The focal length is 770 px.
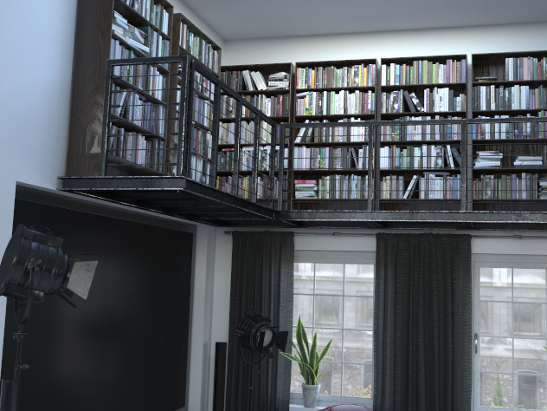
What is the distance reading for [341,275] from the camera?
8.08 meters

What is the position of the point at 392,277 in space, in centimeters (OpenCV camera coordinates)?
(119, 71, 770)

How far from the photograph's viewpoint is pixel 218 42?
27.6 ft

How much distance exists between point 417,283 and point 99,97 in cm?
377

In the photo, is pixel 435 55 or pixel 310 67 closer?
pixel 435 55

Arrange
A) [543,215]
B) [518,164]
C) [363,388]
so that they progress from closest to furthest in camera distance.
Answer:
[543,215] < [518,164] < [363,388]

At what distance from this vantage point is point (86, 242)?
5968mm

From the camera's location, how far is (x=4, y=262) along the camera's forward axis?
4.02 meters

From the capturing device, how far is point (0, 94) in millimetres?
4736

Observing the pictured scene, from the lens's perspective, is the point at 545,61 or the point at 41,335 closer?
the point at 41,335

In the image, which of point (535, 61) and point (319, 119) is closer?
point (535, 61)

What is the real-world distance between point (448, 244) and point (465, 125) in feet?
4.33

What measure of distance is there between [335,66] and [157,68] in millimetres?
2400

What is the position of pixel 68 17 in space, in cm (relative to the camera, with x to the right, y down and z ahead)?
(-147, -134, 547)

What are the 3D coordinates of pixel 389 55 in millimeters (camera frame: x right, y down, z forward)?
(1221, -1578, 8045)

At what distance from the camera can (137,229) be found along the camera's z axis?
6.80 m

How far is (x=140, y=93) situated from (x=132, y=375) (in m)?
2.48

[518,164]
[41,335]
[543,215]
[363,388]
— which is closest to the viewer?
[41,335]

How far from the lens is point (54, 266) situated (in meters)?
3.93

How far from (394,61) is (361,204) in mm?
1503

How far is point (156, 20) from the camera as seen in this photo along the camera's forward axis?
6.27 meters

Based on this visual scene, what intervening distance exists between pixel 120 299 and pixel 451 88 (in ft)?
12.6

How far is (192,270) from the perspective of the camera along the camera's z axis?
26.3ft
